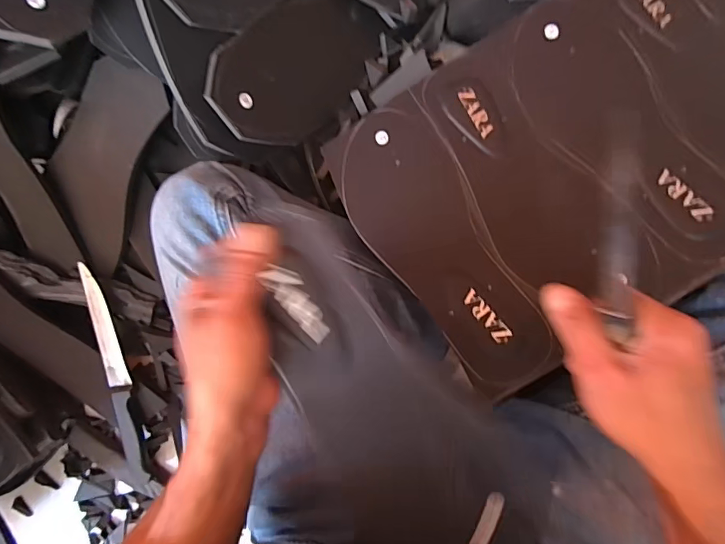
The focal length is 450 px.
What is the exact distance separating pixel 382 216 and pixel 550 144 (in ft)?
0.495

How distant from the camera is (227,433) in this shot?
25.5 centimetres

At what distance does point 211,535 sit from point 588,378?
249mm

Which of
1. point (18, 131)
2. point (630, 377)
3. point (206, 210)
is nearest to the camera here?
point (630, 377)

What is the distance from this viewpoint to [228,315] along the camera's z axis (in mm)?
251

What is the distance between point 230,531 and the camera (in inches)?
11.70

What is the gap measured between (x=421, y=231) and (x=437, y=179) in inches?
1.91

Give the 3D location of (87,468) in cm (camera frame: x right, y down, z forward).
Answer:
(-34.3, 24.5, 54.0)

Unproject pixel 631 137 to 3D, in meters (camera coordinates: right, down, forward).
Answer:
(0.215, -0.108, 0.375)

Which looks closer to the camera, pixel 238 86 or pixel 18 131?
pixel 238 86

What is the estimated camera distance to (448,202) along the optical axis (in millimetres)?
385

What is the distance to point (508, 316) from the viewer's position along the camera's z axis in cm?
35.9

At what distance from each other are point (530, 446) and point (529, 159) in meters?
0.240

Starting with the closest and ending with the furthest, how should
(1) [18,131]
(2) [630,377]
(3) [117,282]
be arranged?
(2) [630,377], (1) [18,131], (3) [117,282]

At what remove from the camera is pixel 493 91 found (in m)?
0.393

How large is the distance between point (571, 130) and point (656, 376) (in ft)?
0.725

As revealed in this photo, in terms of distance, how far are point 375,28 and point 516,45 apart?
0.132 metres

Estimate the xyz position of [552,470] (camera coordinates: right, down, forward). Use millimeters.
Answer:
(154, 163, 377)

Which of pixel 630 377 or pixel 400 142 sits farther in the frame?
pixel 400 142

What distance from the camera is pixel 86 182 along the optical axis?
439 millimetres

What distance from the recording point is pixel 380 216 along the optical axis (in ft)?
1.271

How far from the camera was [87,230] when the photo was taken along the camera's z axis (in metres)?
0.458
